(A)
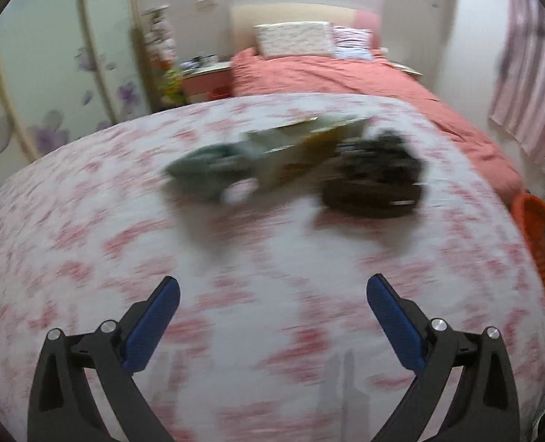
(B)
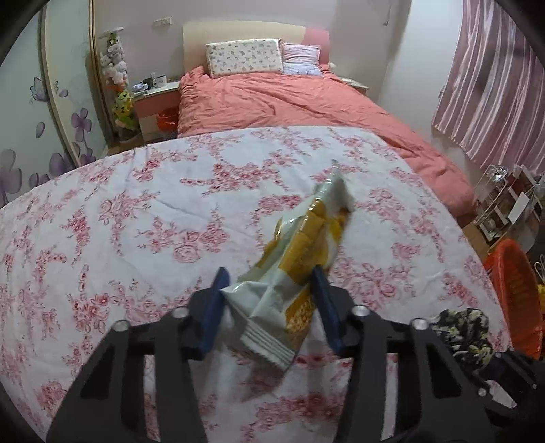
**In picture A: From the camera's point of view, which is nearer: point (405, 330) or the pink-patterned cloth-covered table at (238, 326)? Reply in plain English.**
Should be point (405, 330).

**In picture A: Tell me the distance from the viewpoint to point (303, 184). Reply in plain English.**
20.8 cm from the camera.

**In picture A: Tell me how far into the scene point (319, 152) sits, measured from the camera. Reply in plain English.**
The camera is 20.2 cm from point (319, 152).

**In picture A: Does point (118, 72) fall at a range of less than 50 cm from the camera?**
no

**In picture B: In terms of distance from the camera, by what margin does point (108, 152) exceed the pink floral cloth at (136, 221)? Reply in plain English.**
Point (108, 152) is farther by 129.4 cm.

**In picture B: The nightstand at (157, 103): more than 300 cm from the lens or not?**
no

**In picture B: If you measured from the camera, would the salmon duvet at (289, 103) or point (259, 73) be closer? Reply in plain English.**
The salmon duvet at (289, 103), by the look of it.

